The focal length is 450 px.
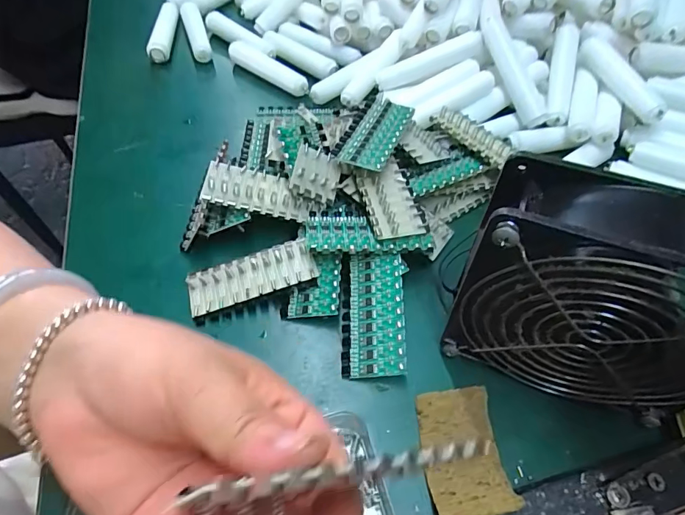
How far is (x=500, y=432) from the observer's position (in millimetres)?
234

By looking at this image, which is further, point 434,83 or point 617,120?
point 434,83

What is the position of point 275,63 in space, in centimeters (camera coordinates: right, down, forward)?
(-5.9, -17.2, 40.1)

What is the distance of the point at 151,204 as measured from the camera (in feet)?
1.071

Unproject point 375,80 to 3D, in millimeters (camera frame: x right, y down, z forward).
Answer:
(27, -144, 369)

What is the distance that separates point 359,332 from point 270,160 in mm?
128

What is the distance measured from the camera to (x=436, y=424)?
0.234m

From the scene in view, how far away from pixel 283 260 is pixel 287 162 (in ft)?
0.205

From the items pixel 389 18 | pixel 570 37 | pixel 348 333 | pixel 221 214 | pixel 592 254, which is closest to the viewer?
pixel 592 254

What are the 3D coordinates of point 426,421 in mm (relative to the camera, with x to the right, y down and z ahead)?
(44, 85, 235)

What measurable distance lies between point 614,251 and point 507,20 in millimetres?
272

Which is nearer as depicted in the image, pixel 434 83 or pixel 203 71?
pixel 434 83

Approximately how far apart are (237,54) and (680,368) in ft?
1.323

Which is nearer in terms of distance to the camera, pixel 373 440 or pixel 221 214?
pixel 373 440

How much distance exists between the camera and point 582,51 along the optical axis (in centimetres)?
34.3

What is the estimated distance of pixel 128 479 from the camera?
15.1cm

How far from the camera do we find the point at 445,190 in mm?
313

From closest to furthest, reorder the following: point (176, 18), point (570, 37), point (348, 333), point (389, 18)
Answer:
point (348, 333) → point (570, 37) → point (389, 18) → point (176, 18)

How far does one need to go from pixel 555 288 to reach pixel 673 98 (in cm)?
23.1

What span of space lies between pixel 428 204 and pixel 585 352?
145 millimetres

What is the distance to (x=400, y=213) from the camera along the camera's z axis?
0.917 feet

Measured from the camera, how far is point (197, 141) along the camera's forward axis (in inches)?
14.16

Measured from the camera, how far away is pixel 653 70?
318mm
